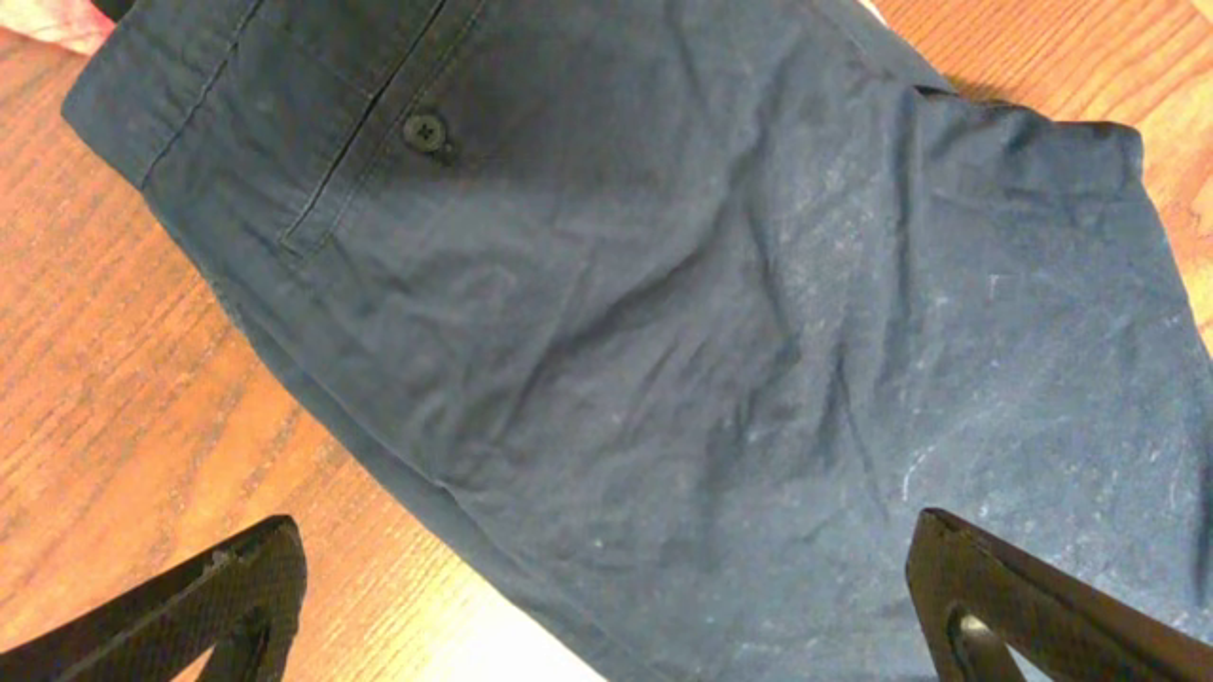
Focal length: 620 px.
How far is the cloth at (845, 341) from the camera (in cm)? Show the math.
True span: about 39.8 cm
Endpoints: (251, 341), (1200, 341)
Span in the image = 1200 - 251 = 949 px
Distance = focal length * true span / span in the image = 620 * 39.8 / 949 = 26.0 cm
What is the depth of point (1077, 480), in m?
0.257
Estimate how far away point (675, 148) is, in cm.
24.1
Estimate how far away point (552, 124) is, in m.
0.237
